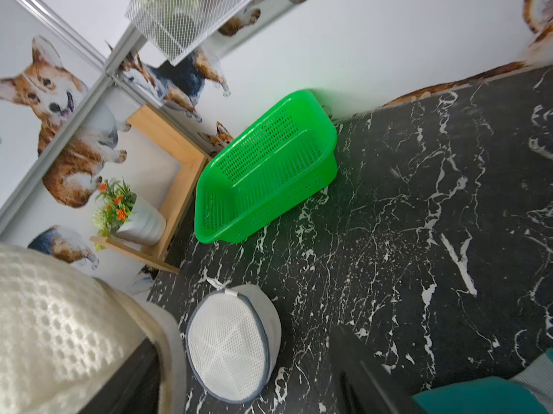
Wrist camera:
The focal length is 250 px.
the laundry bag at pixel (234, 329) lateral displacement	1.2 inches left
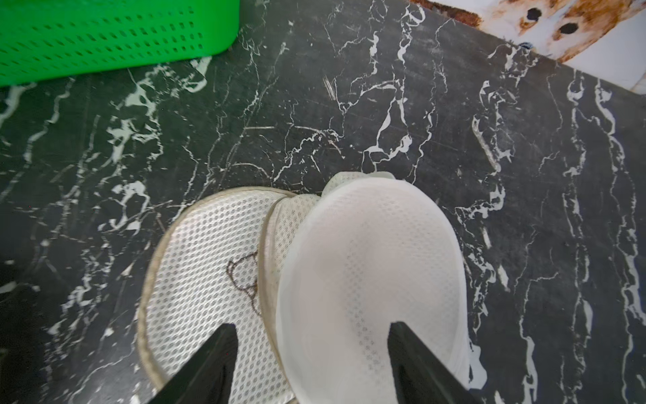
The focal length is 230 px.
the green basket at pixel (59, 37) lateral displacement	7.6 inches left
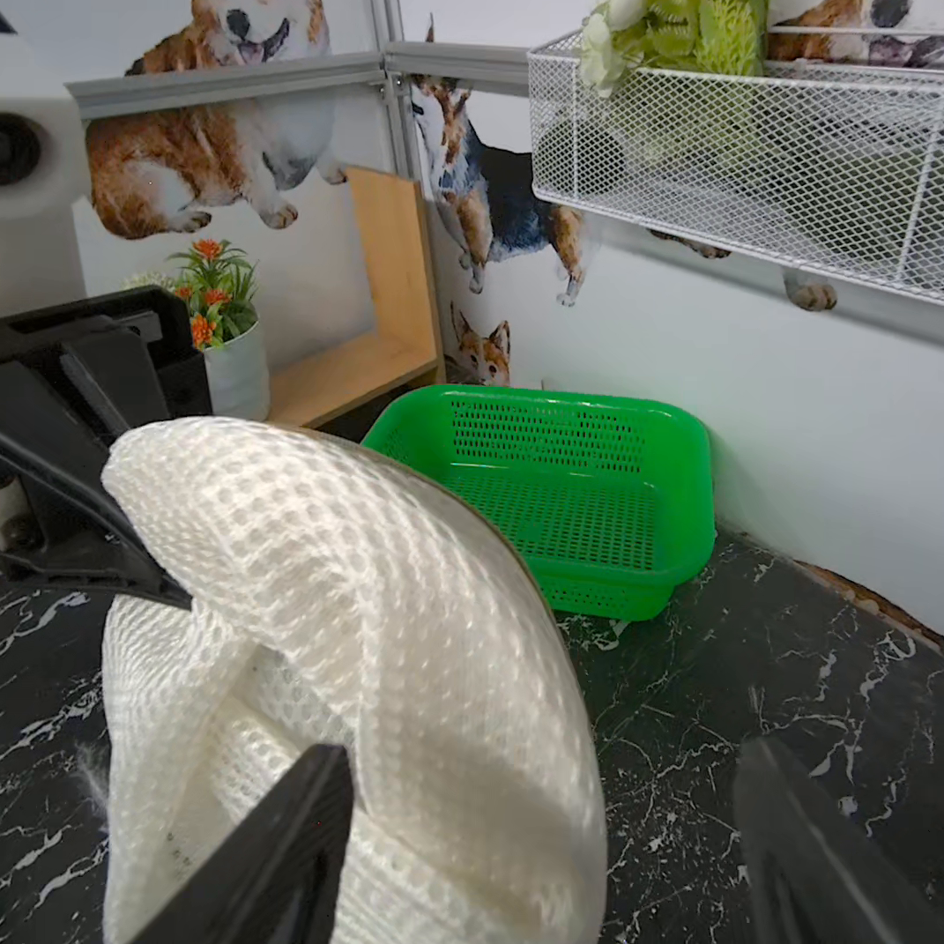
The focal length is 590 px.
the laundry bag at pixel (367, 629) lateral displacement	1.4 inches left
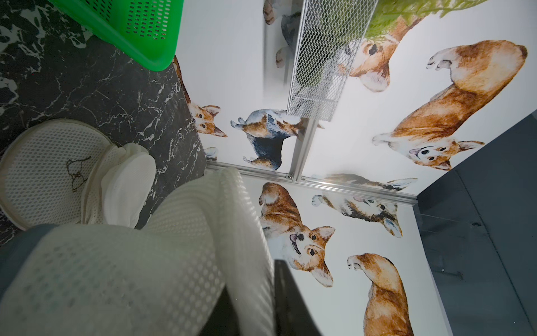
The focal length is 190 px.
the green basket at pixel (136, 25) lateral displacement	9.1 inches left
